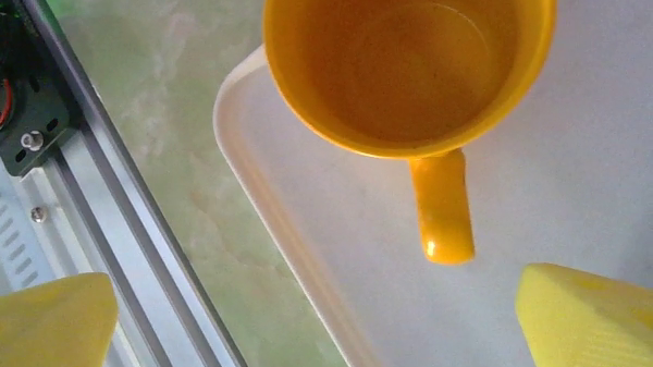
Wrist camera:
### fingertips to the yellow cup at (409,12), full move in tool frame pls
Right: 47 millimeters, up: 35 millimeters, forward: 136 millimeters.

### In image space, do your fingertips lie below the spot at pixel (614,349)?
No.

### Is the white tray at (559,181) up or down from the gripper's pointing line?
Down.

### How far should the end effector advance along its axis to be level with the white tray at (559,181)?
90 millimeters.

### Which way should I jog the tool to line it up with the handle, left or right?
Right.

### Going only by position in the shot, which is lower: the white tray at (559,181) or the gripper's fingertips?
The gripper's fingertips.

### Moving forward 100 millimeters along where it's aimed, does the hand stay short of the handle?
No.

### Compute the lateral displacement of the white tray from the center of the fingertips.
Right: 110 millimeters.

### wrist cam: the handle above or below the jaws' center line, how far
Up: 2 millimeters.

